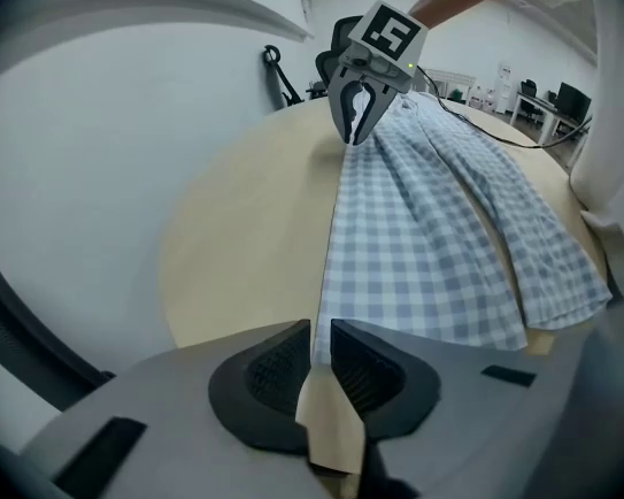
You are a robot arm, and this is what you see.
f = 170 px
Estimate the distance from the camera to the surface at (298, 286). In centimetres, please. Leave out the unit.
15.6
How far does the camera sit from the cloth at (438, 242) in centimetres? Leave out the unit.
14.9
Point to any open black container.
no open black container in this image
Camera-wise, the surface at (478, 197) or the surface at (424, 269), which is closer?
surface at (424, 269)
